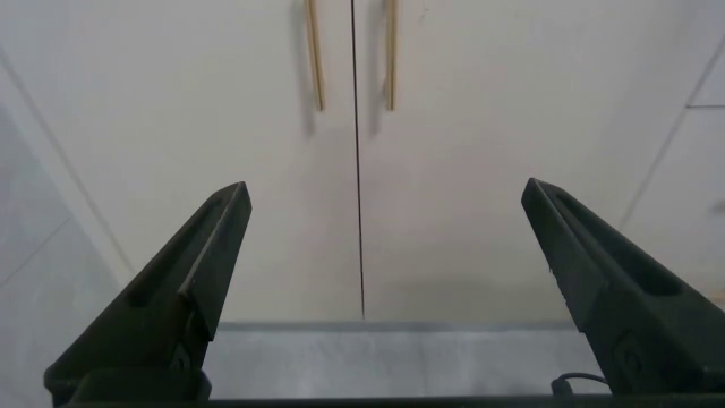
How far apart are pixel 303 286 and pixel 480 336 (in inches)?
17.41

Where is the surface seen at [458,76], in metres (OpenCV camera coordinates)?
(0.113, -0.154, 0.429)

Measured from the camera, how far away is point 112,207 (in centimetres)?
56.1

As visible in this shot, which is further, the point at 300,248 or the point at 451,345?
the point at 451,345

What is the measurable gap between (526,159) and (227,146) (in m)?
0.402

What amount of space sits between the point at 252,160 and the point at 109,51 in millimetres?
198

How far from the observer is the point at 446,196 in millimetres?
543

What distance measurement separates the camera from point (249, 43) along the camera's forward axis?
0.407 meters

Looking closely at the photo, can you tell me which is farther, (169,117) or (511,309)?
(511,309)

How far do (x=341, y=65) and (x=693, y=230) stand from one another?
60.9cm

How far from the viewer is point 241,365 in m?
0.813

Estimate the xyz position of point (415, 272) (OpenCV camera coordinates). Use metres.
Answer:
(0.095, 0.111, 0.655)

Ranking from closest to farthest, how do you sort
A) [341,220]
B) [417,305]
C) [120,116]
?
[120,116], [341,220], [417,305]

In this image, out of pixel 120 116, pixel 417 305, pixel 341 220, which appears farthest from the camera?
pixel 417 305

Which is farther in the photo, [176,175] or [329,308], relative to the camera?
[329,308]

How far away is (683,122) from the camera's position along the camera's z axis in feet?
1.528

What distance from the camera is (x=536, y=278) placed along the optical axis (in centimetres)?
65.8

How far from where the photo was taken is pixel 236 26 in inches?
15.57

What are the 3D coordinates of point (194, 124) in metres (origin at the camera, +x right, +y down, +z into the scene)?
(-0.213, -0.109, 0.471)

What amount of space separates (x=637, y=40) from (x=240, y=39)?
0.435 metres

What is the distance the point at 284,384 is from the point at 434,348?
33.3cm

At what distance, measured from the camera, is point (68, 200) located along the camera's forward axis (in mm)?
551

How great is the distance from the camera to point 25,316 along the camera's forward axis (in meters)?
0.493
